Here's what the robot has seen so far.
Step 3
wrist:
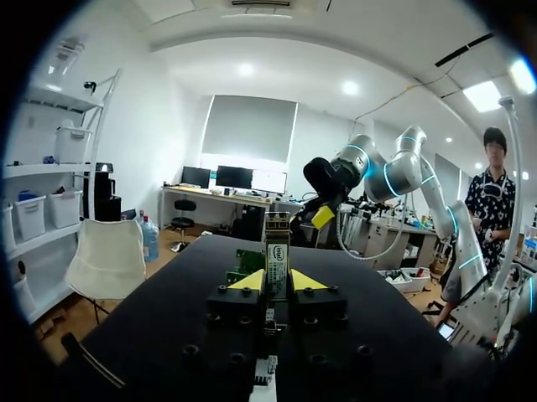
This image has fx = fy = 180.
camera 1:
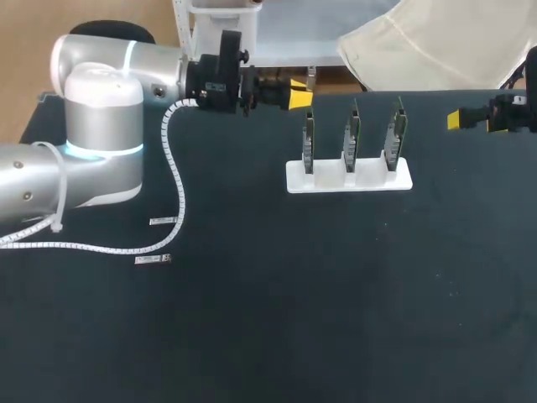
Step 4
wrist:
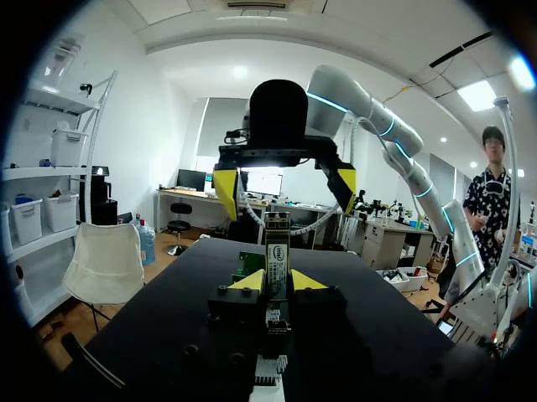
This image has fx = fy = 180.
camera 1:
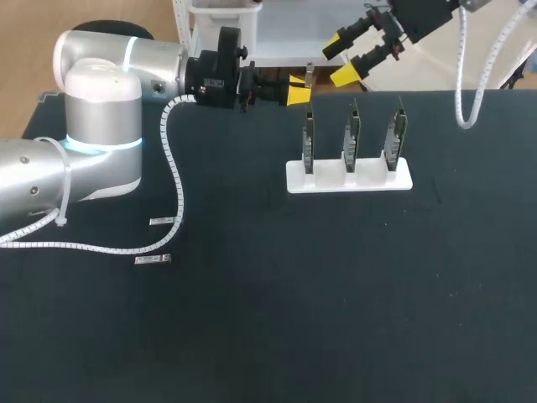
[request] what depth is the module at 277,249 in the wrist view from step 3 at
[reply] 0.11 m
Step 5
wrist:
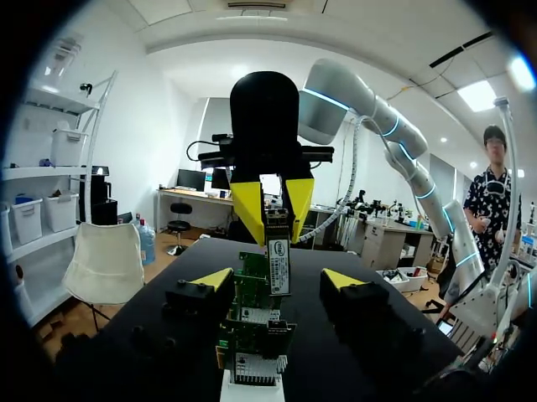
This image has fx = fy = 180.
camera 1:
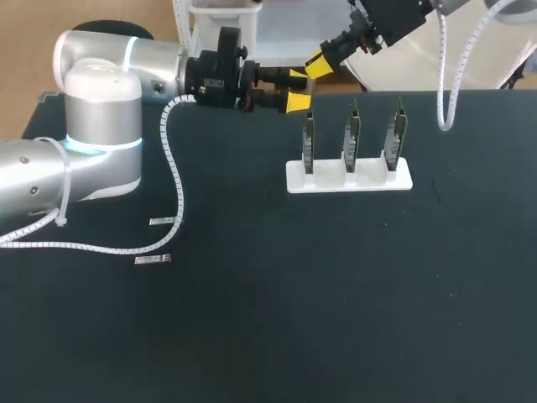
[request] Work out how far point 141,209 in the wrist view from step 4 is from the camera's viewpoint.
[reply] 2.01 m
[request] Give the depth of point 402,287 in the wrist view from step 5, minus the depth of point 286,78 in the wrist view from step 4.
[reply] -0.59 m
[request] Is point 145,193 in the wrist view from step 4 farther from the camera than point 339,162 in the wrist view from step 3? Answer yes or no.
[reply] yes
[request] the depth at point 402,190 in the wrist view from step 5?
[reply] 2.95 m
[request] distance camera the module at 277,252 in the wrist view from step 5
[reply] 0.10 m
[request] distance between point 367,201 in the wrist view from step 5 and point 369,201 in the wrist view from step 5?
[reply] 0.04 m
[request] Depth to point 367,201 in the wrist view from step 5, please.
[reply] 3.00 m
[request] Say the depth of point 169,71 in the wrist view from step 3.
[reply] 1.74 m
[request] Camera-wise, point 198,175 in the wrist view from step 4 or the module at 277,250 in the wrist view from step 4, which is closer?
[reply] the module at 277,250 in the wrist view from step 4
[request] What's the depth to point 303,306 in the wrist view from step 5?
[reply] 0.35 m
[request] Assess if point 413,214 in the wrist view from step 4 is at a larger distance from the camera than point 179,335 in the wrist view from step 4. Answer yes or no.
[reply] yes
